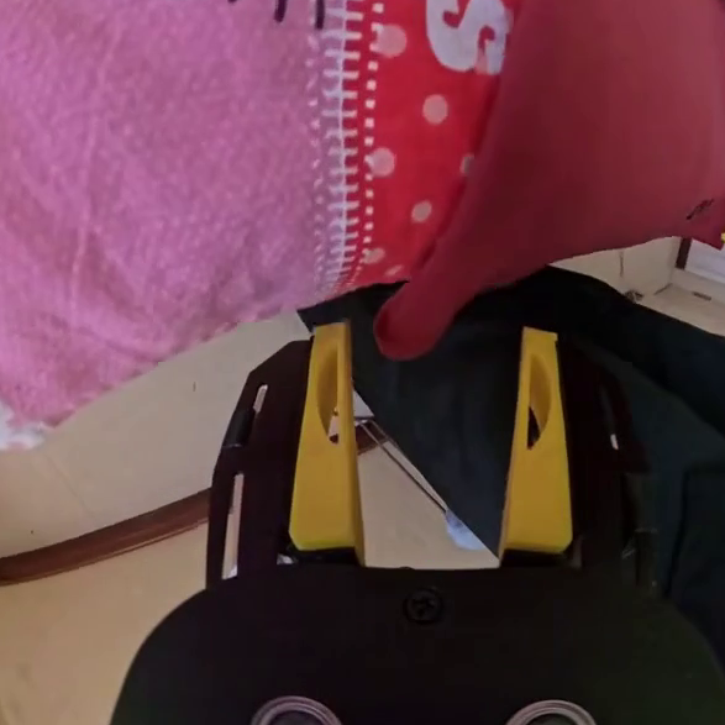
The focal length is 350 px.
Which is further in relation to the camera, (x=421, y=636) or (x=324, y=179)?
(x=324, y=179)

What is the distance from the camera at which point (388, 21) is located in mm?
56

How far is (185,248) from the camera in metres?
0.074

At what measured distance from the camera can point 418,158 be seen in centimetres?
8.3

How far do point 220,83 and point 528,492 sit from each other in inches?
4.20

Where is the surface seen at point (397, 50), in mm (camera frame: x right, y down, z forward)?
(4, -73, 61)

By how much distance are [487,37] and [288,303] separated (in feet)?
0.327

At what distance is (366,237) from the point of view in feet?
0.315

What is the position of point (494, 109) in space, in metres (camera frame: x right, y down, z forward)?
(0.035, -0.074, 0.079)

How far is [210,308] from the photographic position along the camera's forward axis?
0.093 m

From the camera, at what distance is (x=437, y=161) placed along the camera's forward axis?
3.36 inches

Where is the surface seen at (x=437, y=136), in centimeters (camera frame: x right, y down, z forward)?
(1.8, -6.1, 8.0)

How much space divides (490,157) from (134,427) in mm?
831

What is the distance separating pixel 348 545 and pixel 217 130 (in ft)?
0.289

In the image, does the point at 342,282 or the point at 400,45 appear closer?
the point at 400,45

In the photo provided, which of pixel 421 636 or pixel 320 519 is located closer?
pixel 421 636

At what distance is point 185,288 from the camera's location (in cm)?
8.2

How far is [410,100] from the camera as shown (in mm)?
71

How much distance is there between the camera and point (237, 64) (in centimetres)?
5.3

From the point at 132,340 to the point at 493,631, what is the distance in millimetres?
105

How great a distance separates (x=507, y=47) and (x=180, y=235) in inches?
4.01
